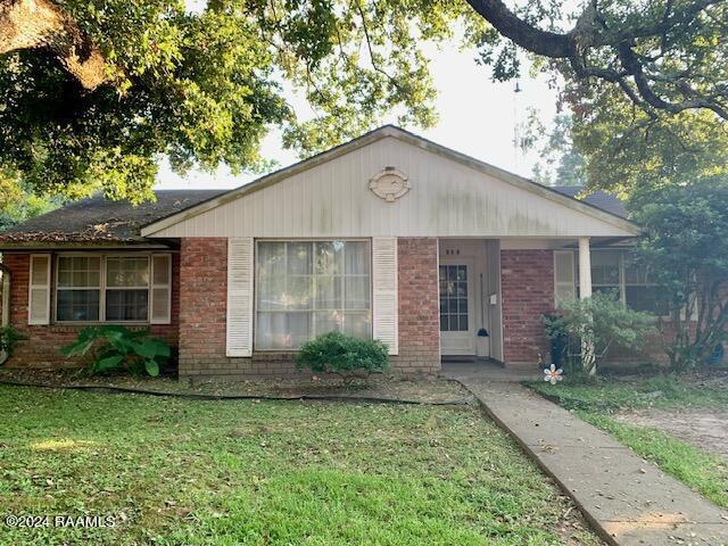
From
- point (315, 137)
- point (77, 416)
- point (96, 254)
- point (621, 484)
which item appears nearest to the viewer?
point (621, 484)

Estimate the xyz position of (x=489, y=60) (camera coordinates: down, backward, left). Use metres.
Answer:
(-4.59, -10.55, -2.72)

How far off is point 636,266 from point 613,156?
4.03 m

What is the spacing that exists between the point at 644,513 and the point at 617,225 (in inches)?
268

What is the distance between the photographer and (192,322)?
925 centimetres

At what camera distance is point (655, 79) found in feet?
31.9

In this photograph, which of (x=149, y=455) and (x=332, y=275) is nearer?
(x=149, y=455)

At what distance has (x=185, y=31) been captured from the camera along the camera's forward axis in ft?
23.9

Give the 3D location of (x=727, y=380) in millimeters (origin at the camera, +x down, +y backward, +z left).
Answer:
(1980, -8984, -6695)

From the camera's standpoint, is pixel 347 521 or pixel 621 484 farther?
pixel 621 484

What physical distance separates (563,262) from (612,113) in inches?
188

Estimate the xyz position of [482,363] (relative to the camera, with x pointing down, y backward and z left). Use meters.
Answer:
(2.06, -11.13, -2.71)

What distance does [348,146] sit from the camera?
9273 mm

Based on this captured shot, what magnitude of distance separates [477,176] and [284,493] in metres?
7.16

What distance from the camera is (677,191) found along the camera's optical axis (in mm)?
9227

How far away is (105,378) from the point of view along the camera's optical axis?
31.3 ft

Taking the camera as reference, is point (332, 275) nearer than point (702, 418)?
No

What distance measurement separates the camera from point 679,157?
12.3 metres

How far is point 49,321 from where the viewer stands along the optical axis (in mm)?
10805

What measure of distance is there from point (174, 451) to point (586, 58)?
33.6 ft

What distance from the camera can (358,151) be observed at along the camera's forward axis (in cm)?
938

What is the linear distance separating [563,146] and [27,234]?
48545mm

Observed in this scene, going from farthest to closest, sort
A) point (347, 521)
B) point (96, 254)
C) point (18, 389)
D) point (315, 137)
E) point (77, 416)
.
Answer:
point (315, 137) > point (96, 254) > point (18, 389) > point (77, 416) > point (347, 521)
